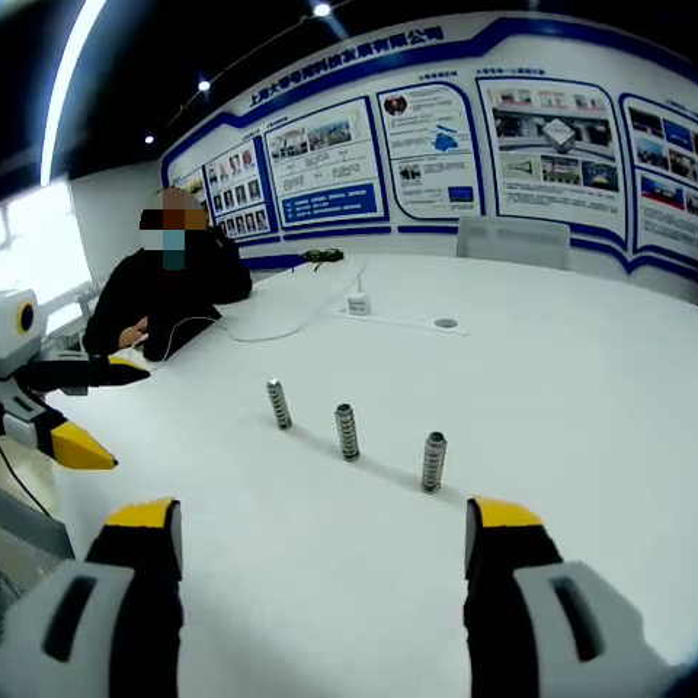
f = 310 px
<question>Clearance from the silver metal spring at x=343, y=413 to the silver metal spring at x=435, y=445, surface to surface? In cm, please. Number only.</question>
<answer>6.5</answer>
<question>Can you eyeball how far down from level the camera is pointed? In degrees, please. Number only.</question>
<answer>27</answer>
